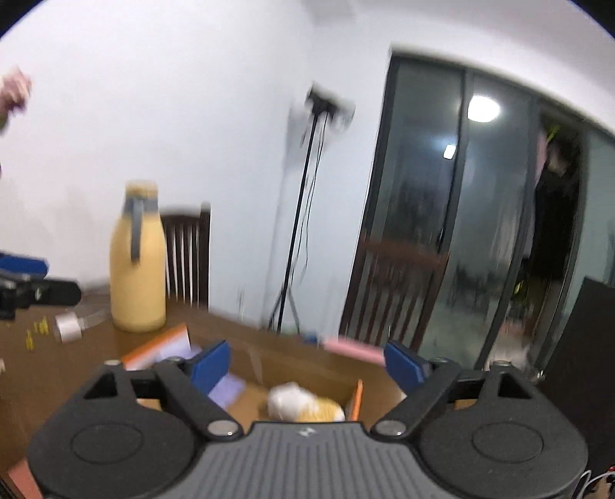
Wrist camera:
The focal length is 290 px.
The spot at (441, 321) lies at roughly 1.987 m from the camera.
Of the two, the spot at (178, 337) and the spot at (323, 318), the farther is the spot at (323, 318).
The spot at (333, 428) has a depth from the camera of 0.057 m.
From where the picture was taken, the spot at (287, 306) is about 2.035 m away.
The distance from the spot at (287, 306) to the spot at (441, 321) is 1.165 m.
